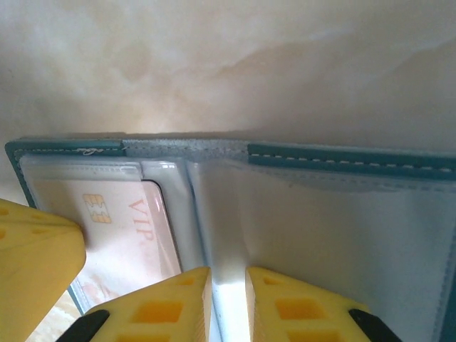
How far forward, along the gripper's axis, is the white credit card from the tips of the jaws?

0.4 in

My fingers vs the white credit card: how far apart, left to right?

1.4 in left

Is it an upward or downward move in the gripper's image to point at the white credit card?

Up

